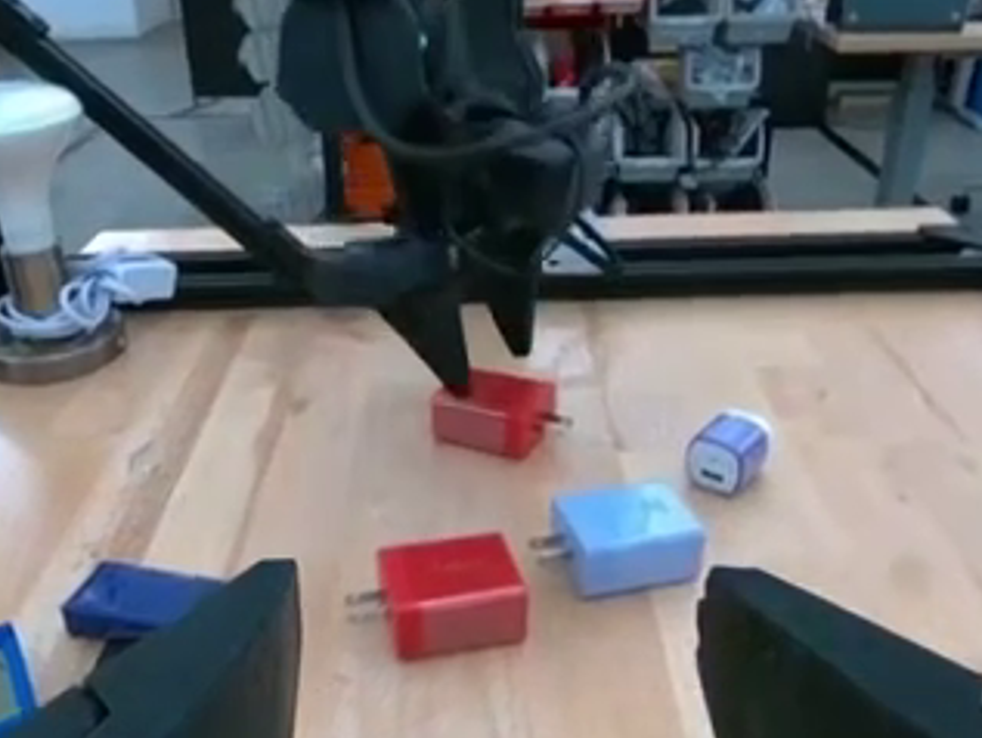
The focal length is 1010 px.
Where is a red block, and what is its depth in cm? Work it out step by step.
Pixel: (450, 581)
Edges: (386, 605), (524, 583)
Span in pixels = √((524 − 386)² + (605 − 583)²) = 140 px
Actual span ≈ 5.6 cm
Depth = focal length × actual span / span in pixels = 1010 × 5.6 / 140 = 40.4 cm
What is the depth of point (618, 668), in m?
0.397
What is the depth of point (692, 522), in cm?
43.2
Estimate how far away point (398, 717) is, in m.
0.382
